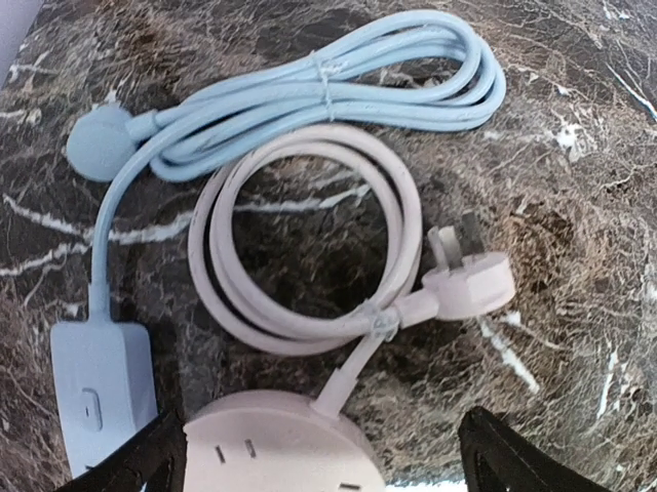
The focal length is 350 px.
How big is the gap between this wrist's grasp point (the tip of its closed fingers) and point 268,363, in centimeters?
6.1

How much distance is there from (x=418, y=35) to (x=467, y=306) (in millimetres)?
118

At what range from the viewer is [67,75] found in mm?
175

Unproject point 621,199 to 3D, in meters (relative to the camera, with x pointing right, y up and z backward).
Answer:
(0.183, 0.029, -0.158)

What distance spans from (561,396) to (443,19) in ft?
0.628

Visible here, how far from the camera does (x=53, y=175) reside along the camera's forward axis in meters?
0.163

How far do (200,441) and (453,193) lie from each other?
153 mm

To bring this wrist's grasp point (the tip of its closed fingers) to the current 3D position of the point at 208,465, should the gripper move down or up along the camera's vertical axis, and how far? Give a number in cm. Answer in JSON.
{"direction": "down", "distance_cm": 3.0}

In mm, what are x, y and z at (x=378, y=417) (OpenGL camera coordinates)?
(26, -76, -143)

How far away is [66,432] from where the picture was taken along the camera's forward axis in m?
0.115

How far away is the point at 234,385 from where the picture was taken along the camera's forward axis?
0.478 ft

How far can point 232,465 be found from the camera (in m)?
0.113

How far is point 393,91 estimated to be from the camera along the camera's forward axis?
0.147 metres

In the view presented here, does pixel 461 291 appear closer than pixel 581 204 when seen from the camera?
Yes

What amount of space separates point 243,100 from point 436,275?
102mm

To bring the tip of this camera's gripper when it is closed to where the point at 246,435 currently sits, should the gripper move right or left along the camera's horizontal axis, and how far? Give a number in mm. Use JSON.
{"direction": "left", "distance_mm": 29}

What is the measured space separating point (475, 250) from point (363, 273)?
54mm

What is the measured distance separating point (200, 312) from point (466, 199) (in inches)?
5.29

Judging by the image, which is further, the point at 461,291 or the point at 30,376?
the point at 30,376

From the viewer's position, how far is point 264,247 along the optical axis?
0.509 ft

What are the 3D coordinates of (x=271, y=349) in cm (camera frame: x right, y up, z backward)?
(-2.0, -4.3, -14.5)

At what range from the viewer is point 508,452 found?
65 mm

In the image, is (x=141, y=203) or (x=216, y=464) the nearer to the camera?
(x=216, y=464)

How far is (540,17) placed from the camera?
0.585ft

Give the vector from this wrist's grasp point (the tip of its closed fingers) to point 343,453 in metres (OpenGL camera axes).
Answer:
(0.006, -0.021, -0.022)
